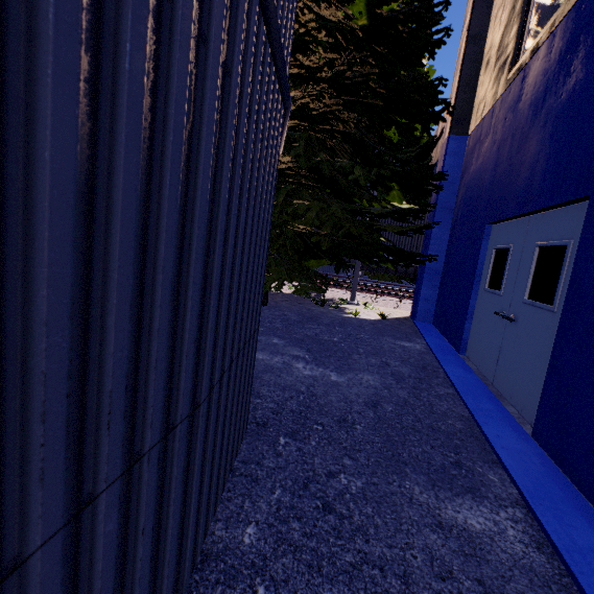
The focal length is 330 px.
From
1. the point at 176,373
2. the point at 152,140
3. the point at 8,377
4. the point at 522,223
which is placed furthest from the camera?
the point at 522,223

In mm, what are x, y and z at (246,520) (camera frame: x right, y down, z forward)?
(-304, 1372, 2073)

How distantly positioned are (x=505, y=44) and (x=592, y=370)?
23.1ft

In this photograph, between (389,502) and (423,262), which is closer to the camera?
(389,502)

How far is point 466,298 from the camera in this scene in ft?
21.2

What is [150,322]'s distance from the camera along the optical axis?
1012 millimetres

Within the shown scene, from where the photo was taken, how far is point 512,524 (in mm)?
2270

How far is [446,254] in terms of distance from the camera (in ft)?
29.1

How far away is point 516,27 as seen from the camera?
6.02 meters

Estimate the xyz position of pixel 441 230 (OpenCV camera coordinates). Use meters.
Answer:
(3.92, -1.82, 8.91)

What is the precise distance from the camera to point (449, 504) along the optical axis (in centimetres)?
239

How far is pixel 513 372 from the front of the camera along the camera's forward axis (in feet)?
14.1

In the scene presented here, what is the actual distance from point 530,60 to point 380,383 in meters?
5.54

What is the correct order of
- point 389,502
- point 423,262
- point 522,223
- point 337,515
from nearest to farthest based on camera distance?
point 337,515
point 389,502
point 522,223
point 423,262

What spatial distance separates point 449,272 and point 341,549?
7.46 metres

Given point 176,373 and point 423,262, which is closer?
point 176,373

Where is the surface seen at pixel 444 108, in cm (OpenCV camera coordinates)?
(284, -364, 630)

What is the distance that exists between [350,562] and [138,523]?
133cm

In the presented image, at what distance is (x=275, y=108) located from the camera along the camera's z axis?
7.26 ft

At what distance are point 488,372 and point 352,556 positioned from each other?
4184 millimetres

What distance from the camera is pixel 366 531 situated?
6.83ft

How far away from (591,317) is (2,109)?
380 centimetres

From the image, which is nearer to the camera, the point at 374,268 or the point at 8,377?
the point at 8,377
